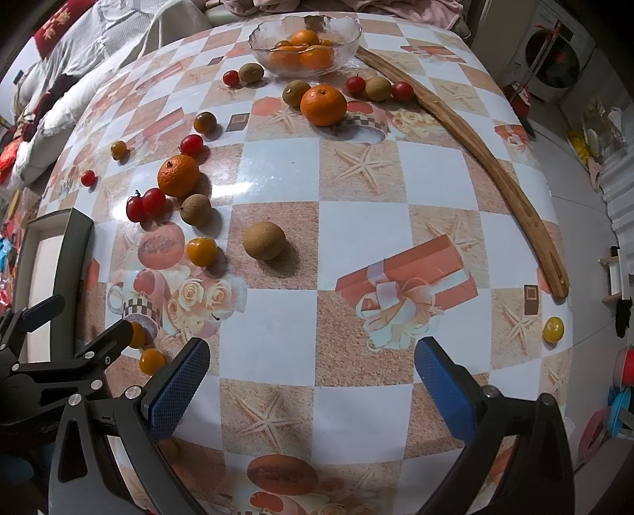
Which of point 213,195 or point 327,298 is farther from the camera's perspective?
point 213,195

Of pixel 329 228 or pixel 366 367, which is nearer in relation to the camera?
pixel 366 367

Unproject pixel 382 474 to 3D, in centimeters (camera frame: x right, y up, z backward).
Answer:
(5.3, -15.0, -12.7)

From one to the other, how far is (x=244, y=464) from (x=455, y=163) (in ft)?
0.985

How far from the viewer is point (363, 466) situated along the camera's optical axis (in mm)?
130

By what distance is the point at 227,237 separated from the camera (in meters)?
0.172

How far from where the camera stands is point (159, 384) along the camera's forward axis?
6.9cm

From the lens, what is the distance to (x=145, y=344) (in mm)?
159

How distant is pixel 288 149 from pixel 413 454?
0.846 feet

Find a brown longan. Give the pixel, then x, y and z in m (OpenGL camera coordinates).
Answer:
[264, 241], at (-0.028, 0.018, -0.145)

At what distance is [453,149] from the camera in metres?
0.175

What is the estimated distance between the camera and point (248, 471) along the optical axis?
134 mm

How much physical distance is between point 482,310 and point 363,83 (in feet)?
0.744

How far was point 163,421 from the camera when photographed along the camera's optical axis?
61 millimetres

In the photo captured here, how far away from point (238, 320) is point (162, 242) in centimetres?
9.6

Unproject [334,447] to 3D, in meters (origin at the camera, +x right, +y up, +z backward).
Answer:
(0.016, -0.122, -0.136)

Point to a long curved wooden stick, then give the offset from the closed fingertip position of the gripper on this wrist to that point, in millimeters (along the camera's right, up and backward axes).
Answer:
(492,162), offset (161, 134, -28)

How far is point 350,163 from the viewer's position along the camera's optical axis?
177mm

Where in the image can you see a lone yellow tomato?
(553, 329)
